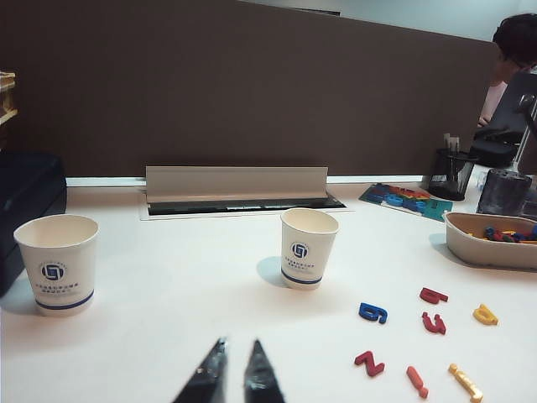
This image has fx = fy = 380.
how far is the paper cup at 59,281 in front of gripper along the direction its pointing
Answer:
I'd say 21.7 centimetres.
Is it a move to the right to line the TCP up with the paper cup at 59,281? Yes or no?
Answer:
No
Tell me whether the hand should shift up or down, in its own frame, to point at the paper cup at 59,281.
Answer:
Shift down.
